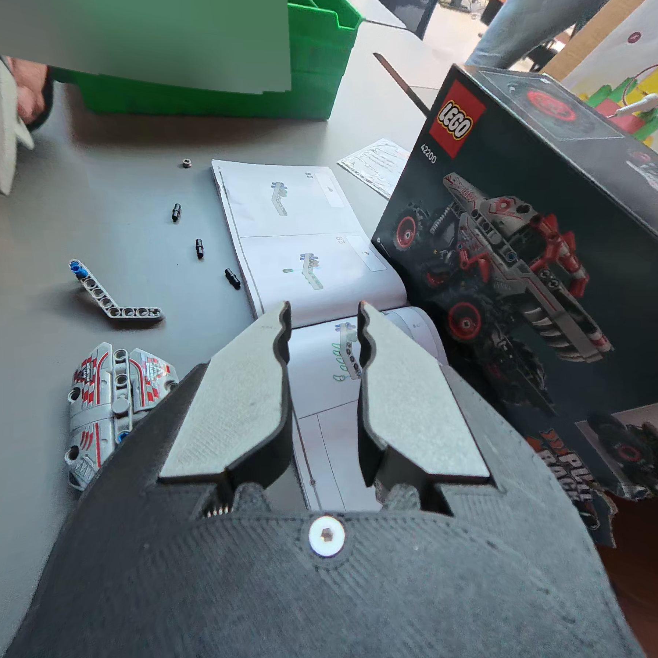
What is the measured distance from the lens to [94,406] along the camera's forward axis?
6.05 inches

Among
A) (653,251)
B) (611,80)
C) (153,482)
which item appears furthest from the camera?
(611,80)

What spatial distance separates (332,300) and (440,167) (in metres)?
0.114

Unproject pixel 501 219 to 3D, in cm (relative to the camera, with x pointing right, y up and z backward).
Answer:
(9.9, 6.3, -17.2)

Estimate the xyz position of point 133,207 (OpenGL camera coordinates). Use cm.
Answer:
(-16.3, 10.1, -24.6)

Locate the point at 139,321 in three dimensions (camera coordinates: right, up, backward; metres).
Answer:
(-0.127, 0.005, -0.198)

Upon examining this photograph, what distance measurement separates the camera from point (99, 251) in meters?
0.218

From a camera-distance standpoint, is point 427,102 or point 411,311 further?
point 427,102

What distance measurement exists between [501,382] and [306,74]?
14.67 inches

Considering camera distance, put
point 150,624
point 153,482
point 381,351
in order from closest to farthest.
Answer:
point 150,624 < point 153,482 < point 381,351

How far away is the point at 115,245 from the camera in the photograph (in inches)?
8.79

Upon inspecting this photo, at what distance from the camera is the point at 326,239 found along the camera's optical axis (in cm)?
26.9

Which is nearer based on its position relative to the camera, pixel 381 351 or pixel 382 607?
pixel 382 607

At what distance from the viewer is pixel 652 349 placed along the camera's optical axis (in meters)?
0.129

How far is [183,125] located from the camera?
0.317 m

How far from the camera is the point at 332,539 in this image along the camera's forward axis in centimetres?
5.2

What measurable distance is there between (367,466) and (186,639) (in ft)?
0.157

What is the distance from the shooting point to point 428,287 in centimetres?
23.6

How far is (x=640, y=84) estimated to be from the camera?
22.0 centimetres

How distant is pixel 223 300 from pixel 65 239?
123 mm

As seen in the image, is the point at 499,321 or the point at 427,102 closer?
the point at 499,321

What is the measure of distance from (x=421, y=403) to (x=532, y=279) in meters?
0.131

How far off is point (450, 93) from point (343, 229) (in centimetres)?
12.9
